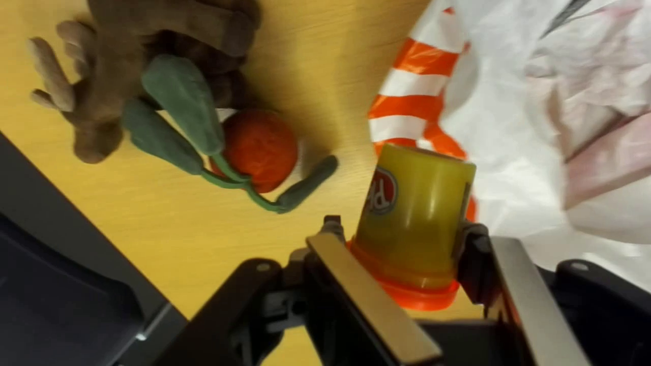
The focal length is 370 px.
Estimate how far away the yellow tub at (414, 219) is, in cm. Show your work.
Physical size ≈ 3.9 cm
Edge pixels: (359, 219), (459, 236)
Size in pixels = √((459 - 359)² + (236 - 219)²) = 101 px
Depth = focal length · physical size / size in pixels = 370 · 3.9 / 101 = 14.3 cm
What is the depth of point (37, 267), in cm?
68.2
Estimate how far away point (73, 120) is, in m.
0.315
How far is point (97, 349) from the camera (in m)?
0.762
